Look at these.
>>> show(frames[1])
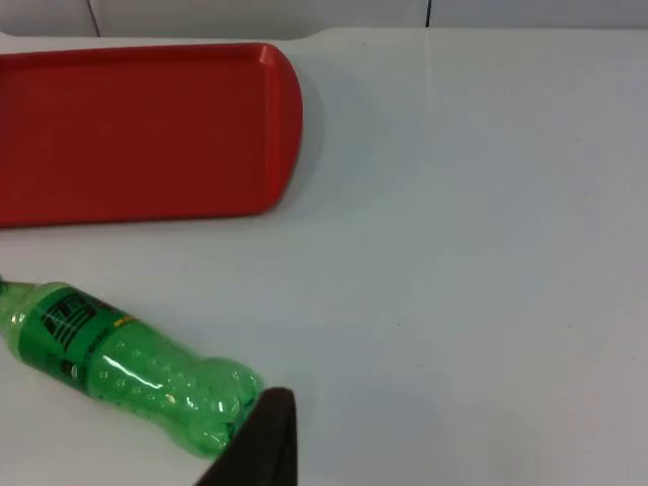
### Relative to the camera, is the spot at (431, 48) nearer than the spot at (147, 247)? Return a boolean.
False

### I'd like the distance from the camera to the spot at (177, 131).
Approximately 610 millimeters

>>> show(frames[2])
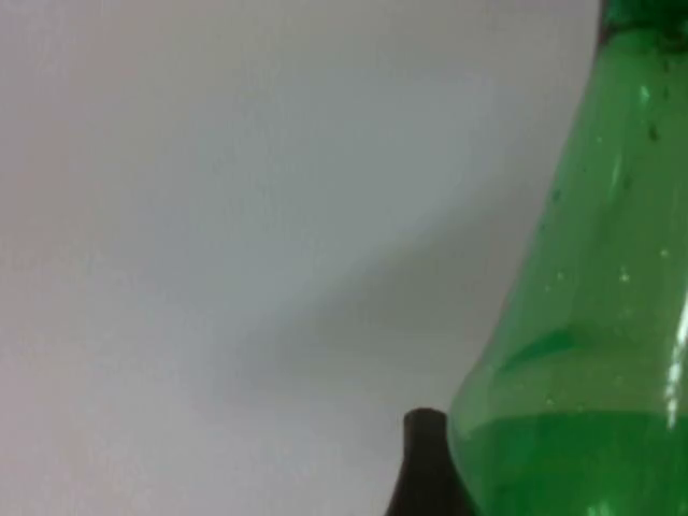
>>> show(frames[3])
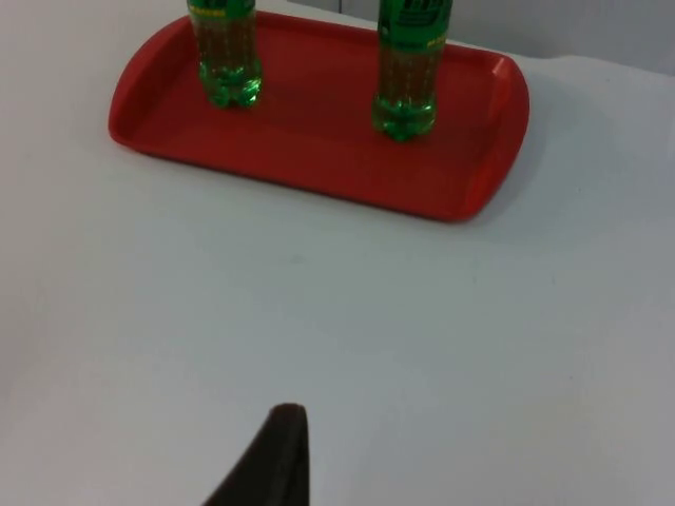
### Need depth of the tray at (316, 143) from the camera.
Approximately 602 millimeters

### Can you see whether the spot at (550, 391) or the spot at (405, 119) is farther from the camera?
The spot at (405, 119)

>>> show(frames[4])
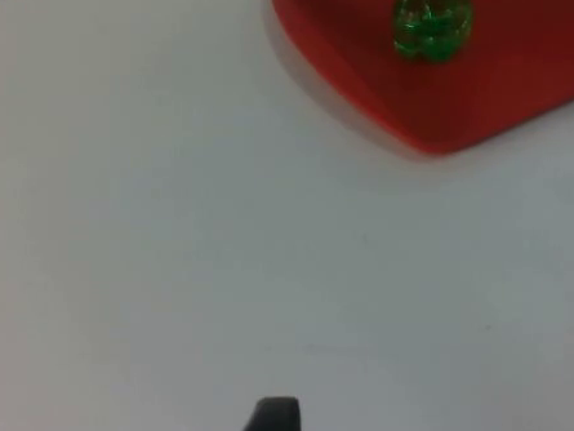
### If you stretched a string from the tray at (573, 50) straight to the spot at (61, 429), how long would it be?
Approximately 452 millimeters

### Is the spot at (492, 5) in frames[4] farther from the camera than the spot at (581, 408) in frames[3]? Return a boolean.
True

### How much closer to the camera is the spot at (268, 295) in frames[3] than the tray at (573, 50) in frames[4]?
116 millimeters

